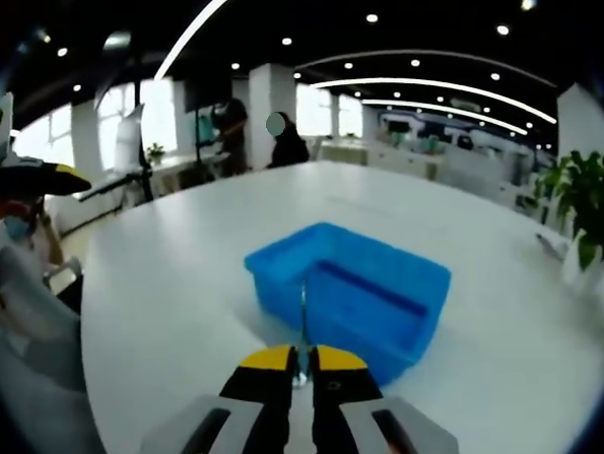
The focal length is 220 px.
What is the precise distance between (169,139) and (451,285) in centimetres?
478.3

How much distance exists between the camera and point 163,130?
11.115ft

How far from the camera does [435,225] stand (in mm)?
399

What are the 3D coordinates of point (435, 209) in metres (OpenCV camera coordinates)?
(0.356, -0.051, 0.494)

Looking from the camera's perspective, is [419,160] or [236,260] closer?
[236,260]

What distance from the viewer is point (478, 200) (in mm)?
630

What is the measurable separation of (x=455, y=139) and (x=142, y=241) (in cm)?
566.7

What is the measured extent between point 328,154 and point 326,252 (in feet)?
11.250

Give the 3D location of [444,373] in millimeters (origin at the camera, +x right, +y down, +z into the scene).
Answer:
(124, 124, 123)

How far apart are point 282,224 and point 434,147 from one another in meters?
5.101

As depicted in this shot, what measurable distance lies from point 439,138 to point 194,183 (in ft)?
17.012

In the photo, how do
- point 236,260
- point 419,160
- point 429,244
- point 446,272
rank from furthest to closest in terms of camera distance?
point 419,160, point 429,244, point 236,260, point 446,272

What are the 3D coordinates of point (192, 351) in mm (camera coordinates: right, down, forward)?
(-99, 110, 151)

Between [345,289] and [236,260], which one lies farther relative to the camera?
[236,260]

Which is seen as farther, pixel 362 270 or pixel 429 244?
pixel 429 244

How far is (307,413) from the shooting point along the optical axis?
0.357 feet

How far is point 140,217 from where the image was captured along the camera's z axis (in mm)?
465

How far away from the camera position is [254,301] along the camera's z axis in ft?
0.714

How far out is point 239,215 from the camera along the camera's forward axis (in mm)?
440

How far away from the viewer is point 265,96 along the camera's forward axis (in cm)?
356.5

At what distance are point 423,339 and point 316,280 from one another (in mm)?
149

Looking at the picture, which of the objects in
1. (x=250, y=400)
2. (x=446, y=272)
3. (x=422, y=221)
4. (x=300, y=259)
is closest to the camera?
(x=250, y=400)

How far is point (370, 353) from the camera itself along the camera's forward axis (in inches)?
4.90
